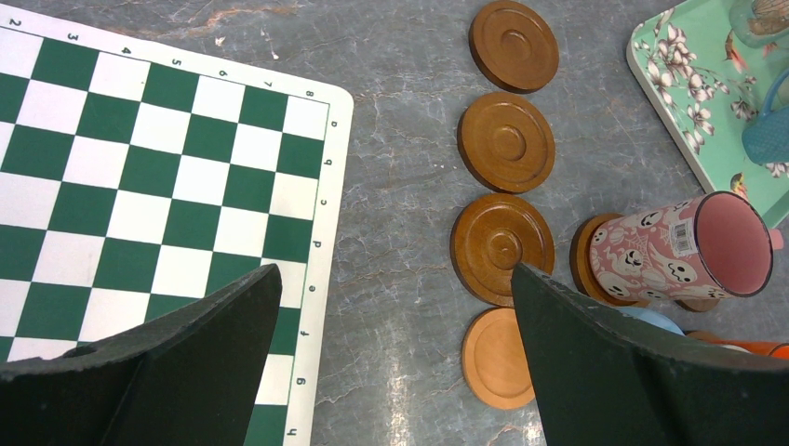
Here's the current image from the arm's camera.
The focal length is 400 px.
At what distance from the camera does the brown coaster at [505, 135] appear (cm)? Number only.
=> 41.8
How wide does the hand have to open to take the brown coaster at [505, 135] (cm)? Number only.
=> 10.7
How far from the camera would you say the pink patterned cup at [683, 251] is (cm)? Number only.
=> 31.4
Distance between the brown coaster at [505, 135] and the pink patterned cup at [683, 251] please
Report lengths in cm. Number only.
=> 19.2
